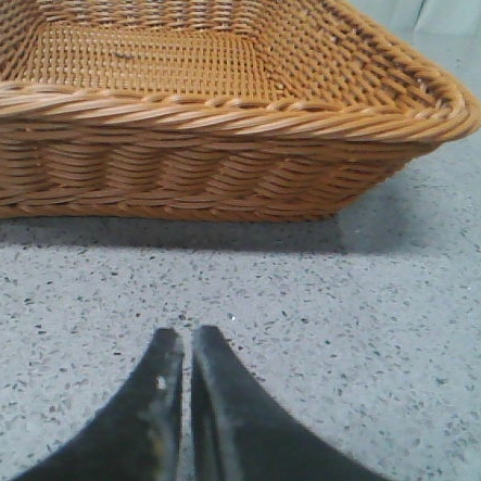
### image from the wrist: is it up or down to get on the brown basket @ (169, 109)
up

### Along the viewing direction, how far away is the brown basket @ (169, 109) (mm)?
172

